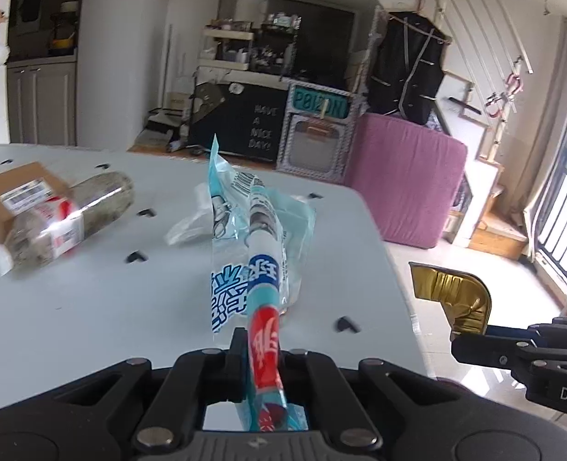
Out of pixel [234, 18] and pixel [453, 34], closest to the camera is pixel [453, 34].
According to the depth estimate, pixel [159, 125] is 234 centimetres from the camera.
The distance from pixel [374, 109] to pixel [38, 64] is 235 centimetres.
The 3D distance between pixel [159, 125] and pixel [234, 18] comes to 97 centimetres.
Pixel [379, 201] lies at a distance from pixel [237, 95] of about 112 centimetres.
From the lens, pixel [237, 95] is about 209 centimetres away.
